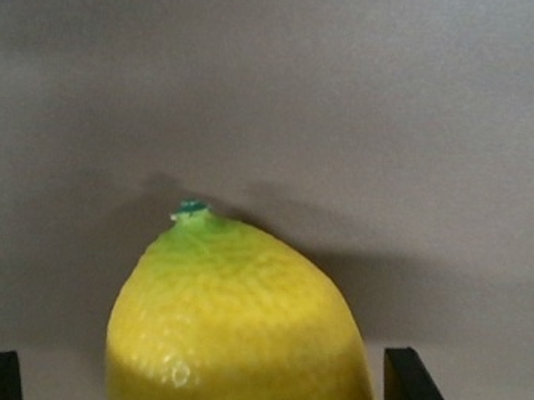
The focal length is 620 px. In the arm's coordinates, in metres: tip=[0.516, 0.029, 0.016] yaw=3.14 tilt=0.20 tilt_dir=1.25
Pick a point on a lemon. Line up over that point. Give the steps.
Lemon: at (238, 386)
Spot straight below the gripper: (204, 359)
Gap right in the picture ≈ 0.011 m
Gap up in the picture ≈ 0.018 m (measured parallel to the ground, though from here the point appears below the landing spot)
Picture right, in the arm's axes = (cos(yaw), sin(yaw)) = (cos(3.14), sin(3.14)) = (-1.000, 0.002)
Picture up, in the arm's axes = (-sin(yaw), cos(yaw)) = (-0.002, -1.000)
Move = gap right × picture right + gap up × picture up = 0.011 × (-1.000, 0.002) + 0.018 × (-0.002, -1.000) = (-0.011, -0.018) m
New position = tip + move = (0.516, 0.029) + (-0.011, -0.018) = (0.505, 0.011) m
Distance to move = √((-0.011)² + (-0.018)²) = 0.021 m
Already lined up (within 0.02 m)? 0.021 ≥ 0.02, so no
